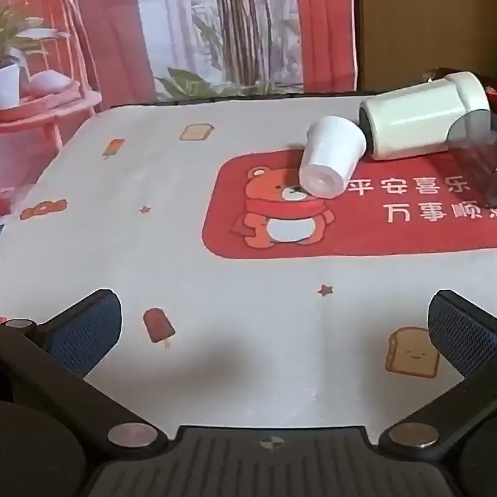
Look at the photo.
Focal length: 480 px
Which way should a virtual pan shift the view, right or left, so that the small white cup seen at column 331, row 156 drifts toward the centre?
right

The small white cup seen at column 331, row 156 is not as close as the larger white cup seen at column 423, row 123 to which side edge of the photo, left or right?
right

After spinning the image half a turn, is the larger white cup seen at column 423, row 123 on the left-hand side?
yes

